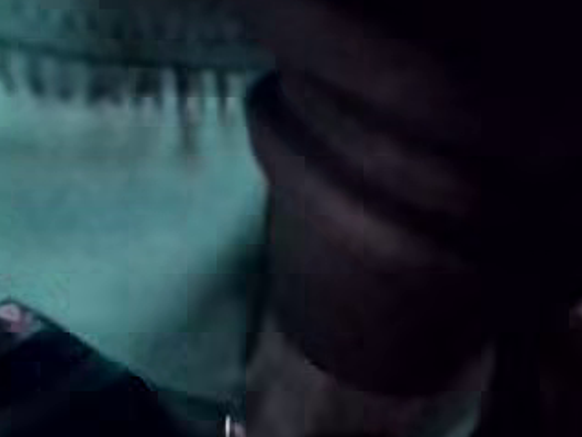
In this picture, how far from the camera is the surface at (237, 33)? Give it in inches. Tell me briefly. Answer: Along the camera's viewing axis, the surface at (237, 33) is 2.7 in out.
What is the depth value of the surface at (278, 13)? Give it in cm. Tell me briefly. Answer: The surface at (278, 13) appears at a camera distance of 5.9 cm.
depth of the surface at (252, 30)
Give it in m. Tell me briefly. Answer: The distance from the camera to the surface at (252, 30) is 0.062 m.
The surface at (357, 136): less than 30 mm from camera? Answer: Nope.
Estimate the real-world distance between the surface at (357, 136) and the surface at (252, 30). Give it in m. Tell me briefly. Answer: As the crow flies, the surface at (357, 136) to the surface at (252, 30) is 0.016 m.
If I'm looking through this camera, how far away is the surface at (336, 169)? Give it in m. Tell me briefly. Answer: The surface at (336, 169) sits 0.065 m from the camera.
